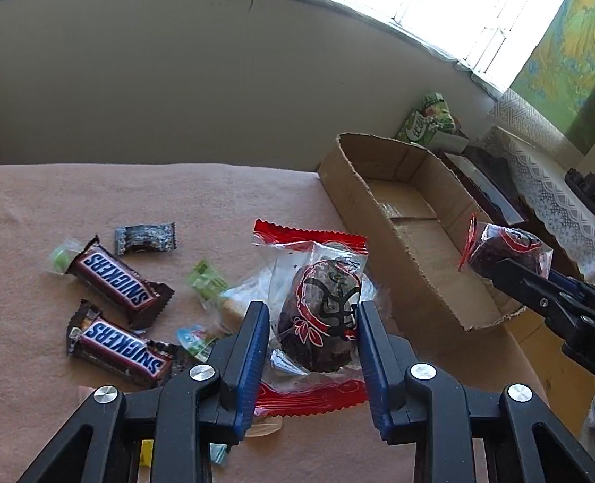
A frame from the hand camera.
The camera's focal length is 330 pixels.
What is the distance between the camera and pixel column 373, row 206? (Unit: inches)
11.3 in
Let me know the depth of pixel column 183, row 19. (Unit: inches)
19.1 in
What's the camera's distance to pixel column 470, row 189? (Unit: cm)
78.3 cm
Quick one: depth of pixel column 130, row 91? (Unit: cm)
54.8 cm
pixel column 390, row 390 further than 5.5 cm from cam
Yes
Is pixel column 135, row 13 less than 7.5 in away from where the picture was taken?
No
